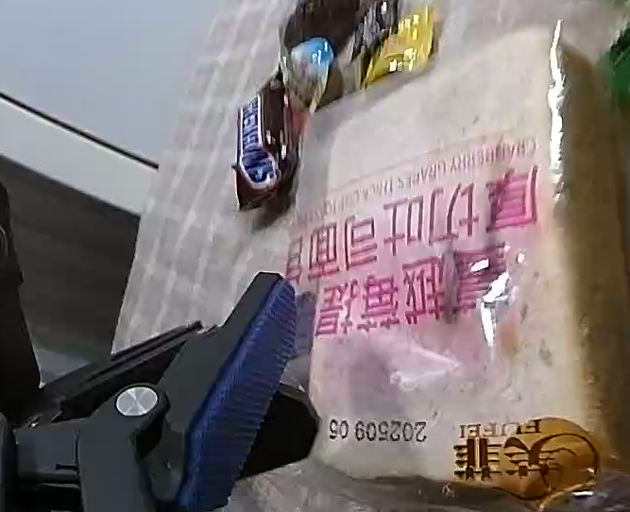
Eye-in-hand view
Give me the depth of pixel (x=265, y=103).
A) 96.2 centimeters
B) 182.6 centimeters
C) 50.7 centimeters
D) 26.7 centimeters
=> D
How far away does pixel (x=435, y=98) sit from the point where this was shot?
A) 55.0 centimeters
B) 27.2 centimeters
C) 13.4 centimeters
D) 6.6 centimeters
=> C
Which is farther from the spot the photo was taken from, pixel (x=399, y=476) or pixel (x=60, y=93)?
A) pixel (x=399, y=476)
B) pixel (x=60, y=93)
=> B
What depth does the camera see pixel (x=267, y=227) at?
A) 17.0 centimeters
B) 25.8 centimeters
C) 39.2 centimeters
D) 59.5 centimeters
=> B
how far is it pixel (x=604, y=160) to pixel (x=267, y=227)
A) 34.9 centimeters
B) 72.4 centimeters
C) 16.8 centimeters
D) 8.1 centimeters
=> C
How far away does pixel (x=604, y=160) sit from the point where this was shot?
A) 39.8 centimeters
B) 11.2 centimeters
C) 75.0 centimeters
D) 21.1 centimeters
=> B
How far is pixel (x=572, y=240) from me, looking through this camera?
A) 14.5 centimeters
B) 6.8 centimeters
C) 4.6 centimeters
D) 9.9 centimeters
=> D
